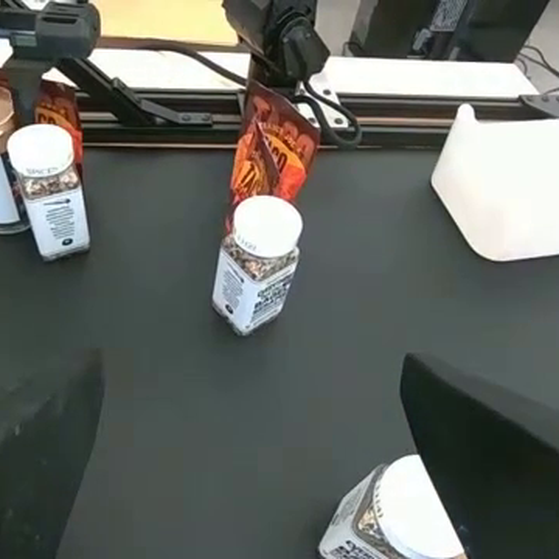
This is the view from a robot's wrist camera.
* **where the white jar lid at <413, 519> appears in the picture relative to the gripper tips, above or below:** below
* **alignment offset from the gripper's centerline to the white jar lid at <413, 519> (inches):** right: 3.2, down: 4.9
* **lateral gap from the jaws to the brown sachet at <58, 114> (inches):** left: 5.1
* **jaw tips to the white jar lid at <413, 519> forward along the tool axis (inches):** 3.1
